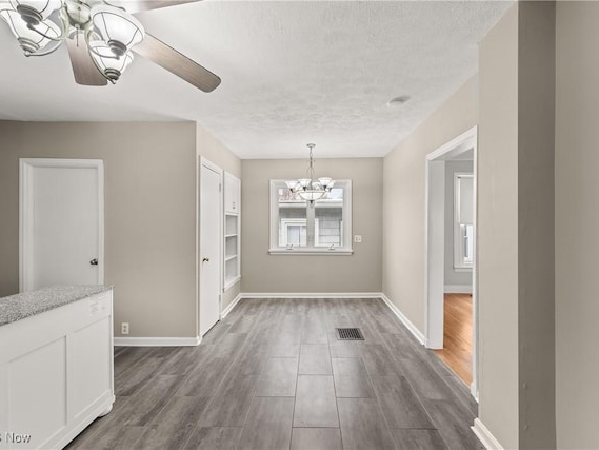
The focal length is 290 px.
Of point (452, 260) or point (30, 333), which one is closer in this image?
point (30, 333)

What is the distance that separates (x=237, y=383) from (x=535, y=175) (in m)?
2.67

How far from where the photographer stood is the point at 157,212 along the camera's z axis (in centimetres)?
342

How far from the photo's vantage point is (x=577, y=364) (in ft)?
4.48

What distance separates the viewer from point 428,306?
3195mm

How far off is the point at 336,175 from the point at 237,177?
1820 millimetres

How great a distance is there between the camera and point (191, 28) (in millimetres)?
1789

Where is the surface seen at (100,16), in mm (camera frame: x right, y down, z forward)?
(-759, -796, 1126)

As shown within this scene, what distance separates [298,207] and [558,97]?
439 centimetres

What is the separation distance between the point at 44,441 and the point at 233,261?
3.67m

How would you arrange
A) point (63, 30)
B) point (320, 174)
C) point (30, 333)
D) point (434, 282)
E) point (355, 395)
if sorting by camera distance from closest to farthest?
point (63, 30) → point (30, 333) → point (355, 395) → point (434, 282) → point (320, 174)

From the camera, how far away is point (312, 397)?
7.55 ft

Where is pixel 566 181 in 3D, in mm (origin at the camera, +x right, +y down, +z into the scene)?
(1359, -219, 1420)

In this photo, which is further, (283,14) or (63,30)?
(283,14)

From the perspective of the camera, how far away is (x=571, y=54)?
1.39m

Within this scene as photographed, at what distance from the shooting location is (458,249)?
588cm

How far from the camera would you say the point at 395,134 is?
3843 mm

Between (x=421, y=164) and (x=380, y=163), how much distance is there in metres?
1.96

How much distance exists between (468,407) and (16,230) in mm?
4879

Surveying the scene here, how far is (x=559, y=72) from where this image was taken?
146cm

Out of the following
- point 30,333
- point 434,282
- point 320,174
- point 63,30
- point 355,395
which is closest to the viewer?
point 63,30

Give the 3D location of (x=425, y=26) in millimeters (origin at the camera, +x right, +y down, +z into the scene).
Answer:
(763, -1194, 1714)

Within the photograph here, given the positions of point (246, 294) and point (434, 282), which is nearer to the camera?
point (434, 282)
